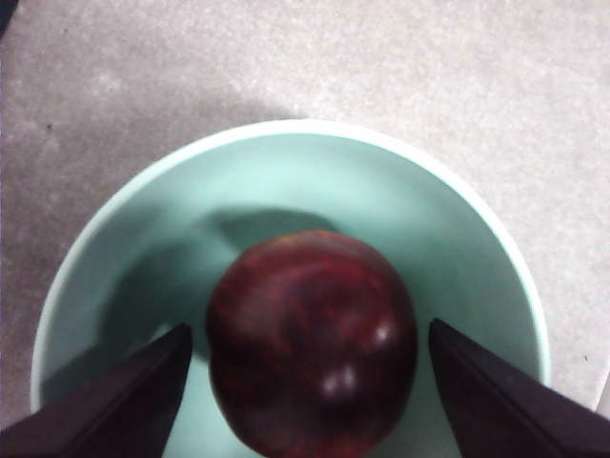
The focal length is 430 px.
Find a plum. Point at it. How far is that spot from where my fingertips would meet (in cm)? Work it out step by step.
Where the fingertips would meet: pixel (315, 333), depth ≈ 12.3 cm
Plum: pixel (314, 342), depth ≈ 9.6 cm
Ahead = object depth - fingertip depth = 9.6 - 12.3 = -2.7 cm
Right of the fingertips ≈ -0.1 cm
Down from the fingertips ≈ -0.5 cm
Straight-line distance = sqrt(ahead^2 + right^2 + down^2) = sqrt((-2.7)^2 + (-0.1)^2 + (-0.5)^2) = 2.7 cm
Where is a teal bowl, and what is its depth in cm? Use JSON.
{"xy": [125, 219], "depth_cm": 10.5}
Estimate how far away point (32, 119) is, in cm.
15.2
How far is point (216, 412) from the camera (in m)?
0.151
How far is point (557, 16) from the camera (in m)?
0.171
